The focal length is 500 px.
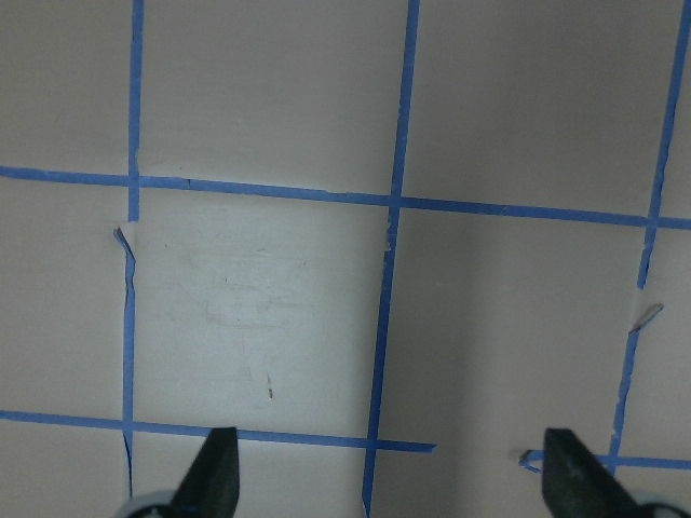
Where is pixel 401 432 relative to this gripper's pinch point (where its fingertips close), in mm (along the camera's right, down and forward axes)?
(40, 113, 337)

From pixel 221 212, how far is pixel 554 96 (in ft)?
1.055

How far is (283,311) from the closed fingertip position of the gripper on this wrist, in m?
0.329

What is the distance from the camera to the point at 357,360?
48.7 centimetres

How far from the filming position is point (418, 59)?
448 mm

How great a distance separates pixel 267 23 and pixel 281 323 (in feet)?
0.897

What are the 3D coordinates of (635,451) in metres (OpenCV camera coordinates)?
(0.288, 0.191, 0.501)

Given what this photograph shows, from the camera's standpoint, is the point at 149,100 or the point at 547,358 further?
the point at 547,358

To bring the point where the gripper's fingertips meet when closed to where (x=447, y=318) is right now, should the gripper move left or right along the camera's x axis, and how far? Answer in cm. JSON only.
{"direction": "right", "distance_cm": 8.3}

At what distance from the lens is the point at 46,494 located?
506 millimetres

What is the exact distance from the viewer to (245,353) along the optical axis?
486 millimetres

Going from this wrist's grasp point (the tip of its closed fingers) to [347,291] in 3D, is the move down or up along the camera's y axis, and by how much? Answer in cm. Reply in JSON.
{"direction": "up", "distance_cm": 2.8}

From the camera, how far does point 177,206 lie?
1.530 feet

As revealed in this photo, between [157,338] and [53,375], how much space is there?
11.0 cm

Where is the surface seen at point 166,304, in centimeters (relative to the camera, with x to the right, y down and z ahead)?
(-17.4, 4.2, 47.9)

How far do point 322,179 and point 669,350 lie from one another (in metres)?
0.375

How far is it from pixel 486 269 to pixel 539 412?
155 mm

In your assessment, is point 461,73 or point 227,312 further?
point 227,312

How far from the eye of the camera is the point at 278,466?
1.649 feet

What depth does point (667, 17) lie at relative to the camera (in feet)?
1.454

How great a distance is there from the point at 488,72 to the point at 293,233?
229 mm

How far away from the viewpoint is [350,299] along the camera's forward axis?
47.9 centimetres

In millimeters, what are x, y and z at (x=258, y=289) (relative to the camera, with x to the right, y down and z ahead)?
(-86, 27, 478)

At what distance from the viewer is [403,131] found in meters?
0.456

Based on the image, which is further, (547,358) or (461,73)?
(547,358)
